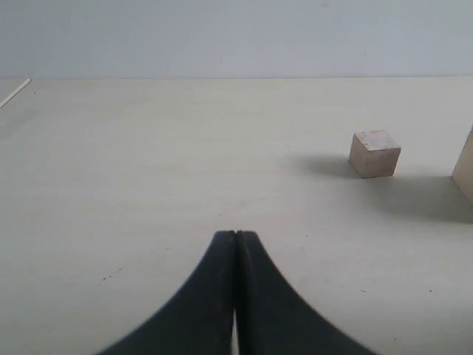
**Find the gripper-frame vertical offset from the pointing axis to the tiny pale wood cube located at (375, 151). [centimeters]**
Down 6.2 cm

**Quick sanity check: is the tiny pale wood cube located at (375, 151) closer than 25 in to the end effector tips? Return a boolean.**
True

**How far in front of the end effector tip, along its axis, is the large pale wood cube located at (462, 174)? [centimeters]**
28.0 cm

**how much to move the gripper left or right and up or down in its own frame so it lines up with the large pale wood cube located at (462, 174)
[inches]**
Right 9.9 in, down 3.4 in

